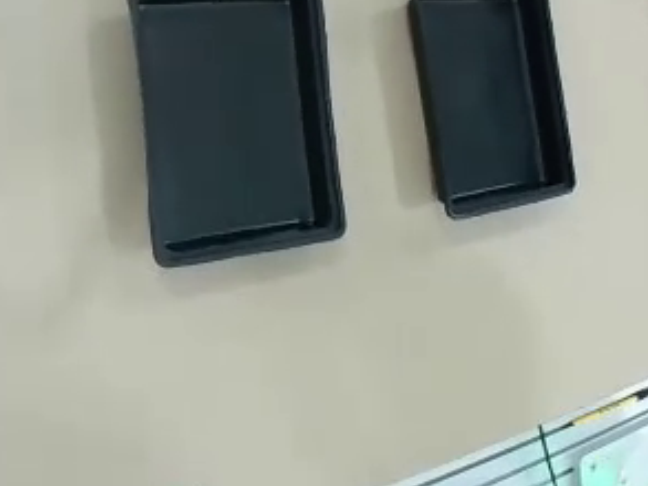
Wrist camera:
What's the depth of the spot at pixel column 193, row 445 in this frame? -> roughly 55.6 centimetres
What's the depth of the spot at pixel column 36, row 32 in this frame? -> roughly 49.4 centimetres
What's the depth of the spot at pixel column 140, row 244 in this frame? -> roughly 53.4 centimetres
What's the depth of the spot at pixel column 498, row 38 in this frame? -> roughly 65.1 centimetres
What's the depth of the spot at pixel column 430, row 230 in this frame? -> roughly 63.4 centimetres
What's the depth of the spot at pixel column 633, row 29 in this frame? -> roughly 72.4 centimetres
